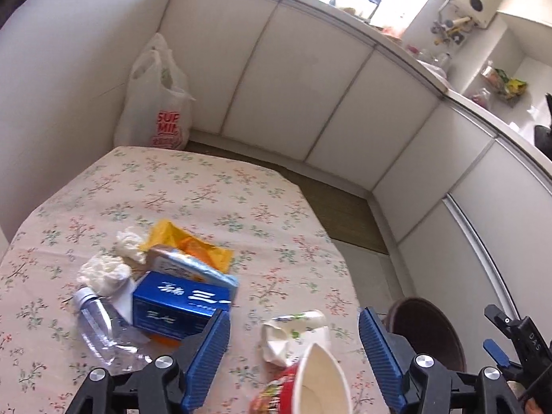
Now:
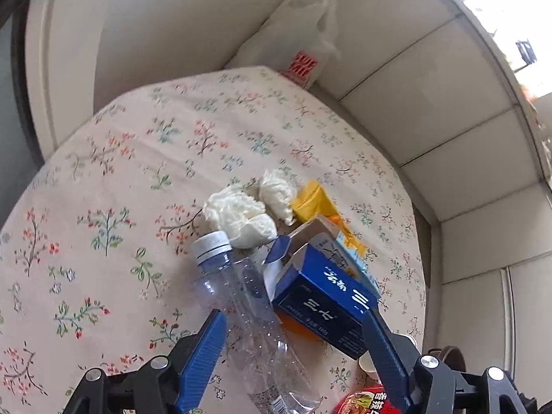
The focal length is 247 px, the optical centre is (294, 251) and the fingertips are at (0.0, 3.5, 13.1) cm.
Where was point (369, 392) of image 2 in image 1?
[275, 380]
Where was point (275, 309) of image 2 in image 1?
[138, 330]
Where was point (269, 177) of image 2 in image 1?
[120, 235]
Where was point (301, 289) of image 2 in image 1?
[139, 306]
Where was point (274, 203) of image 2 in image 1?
[127, 252]
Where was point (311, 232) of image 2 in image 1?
[150, 260]
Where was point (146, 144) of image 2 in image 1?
[42, 251]
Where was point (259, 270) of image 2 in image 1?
[115, 305]
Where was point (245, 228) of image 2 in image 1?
[104, 279]
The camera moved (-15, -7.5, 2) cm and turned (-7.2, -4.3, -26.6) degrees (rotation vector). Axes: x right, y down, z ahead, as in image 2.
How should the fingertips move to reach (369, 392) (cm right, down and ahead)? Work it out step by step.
In image 1: (275, 380)
Lens distortion: too large to triangulate
Depth: about 25.1 cm
Right of the camera: about 9.1 cm
Down from the camera: about 16.9 cm
Offset = (right, down, depth) - fingertips = (9.1, 16.9, 25.1) - (0.0, 3.5, 13.1) = (9.1, 13.4, 12.0) cm
Would the fingertips close on that exact spot? no
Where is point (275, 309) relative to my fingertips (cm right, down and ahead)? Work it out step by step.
In image 1: (138, 330)
Lens distortion: too large to triangulate
Depth: about 21.5 cm
Right of the camera: about -1.7 cm
Down from the camera: about 5.2 cm
Offset = (right, down, depth) - fingertips = (-1.7, 5.2, 21.5) - (0.0, 3.5, 13.1) = (-1.7, 1.7, 8.4) cm
Would the fingertips close on that exact spot? no
